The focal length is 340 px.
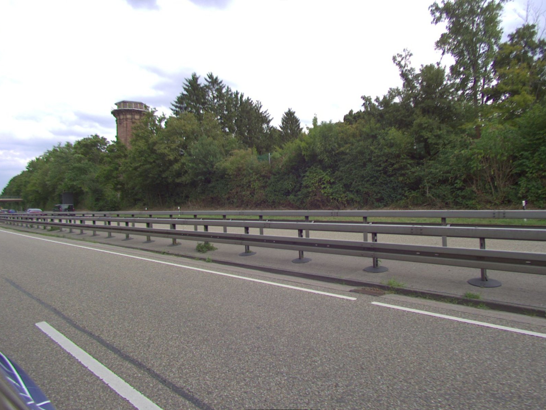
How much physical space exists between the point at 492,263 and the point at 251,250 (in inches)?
241

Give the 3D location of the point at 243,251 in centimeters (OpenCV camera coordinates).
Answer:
(-86, 134, 1015)

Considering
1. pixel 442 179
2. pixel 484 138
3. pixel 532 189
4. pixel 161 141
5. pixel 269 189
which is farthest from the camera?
pixel 161 141

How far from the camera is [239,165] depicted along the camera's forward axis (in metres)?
36.3

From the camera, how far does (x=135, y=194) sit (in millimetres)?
55973

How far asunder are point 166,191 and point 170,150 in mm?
6473

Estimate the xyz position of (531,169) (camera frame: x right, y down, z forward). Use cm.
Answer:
(1438, -192, 1840)

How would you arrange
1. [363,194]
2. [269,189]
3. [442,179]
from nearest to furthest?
[442,179] < [363,194] < [269,189]

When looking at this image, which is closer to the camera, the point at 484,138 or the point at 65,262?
the point at 65,262

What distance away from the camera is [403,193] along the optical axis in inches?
957

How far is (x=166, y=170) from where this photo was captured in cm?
4521

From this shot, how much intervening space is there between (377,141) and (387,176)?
9.92 ft

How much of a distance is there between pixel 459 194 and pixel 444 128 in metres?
4.91

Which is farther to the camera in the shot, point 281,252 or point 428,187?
point 428,187

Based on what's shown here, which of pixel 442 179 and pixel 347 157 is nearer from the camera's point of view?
pixel 442 179

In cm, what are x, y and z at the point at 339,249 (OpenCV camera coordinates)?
(142, 92, 721)

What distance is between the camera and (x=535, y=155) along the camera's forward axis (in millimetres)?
18307

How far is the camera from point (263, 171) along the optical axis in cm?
3495

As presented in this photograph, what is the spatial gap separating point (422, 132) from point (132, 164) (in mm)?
36878

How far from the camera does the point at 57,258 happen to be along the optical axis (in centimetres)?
1058

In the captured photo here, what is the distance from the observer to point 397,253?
6330 millimetres

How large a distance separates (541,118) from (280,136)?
191ft

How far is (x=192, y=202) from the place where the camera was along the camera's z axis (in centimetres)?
4372
